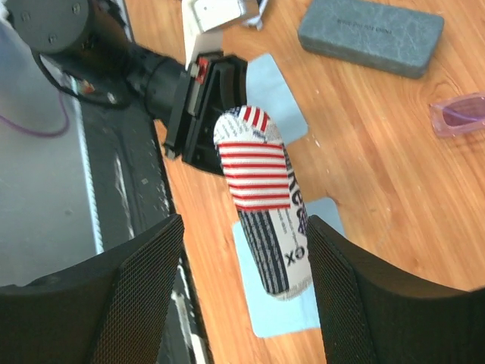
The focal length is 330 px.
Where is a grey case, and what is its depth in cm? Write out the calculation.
Location: (378, 36)
Opposite edges: (304, 16), (434, 49)
Size in the image = √((434 - 304)² + (49 - 16)²) = 134 px
True size ≈ 15.8 cm
Depth = focal length × true size / size in the image = 330 × 15.8 / 134 = 38.9 cm
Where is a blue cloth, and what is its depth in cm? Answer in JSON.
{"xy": [280, 318], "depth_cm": 38.0}
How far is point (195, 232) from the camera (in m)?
0.436
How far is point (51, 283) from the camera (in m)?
0.073
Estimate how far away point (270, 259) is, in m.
0.250
